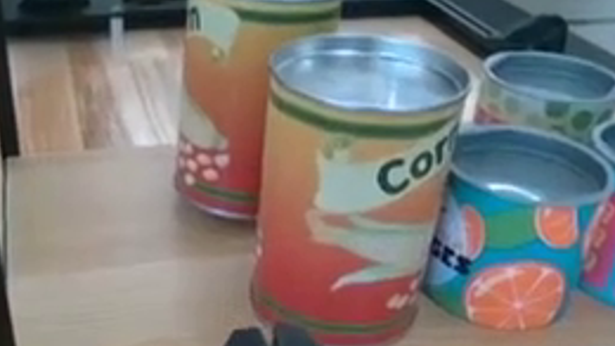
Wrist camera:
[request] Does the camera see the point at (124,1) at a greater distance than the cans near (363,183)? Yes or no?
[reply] Yes
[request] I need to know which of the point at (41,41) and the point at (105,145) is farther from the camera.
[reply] The point at (41,41) lies farther out.
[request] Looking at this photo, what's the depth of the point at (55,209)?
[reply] 0.359 m from the camera.
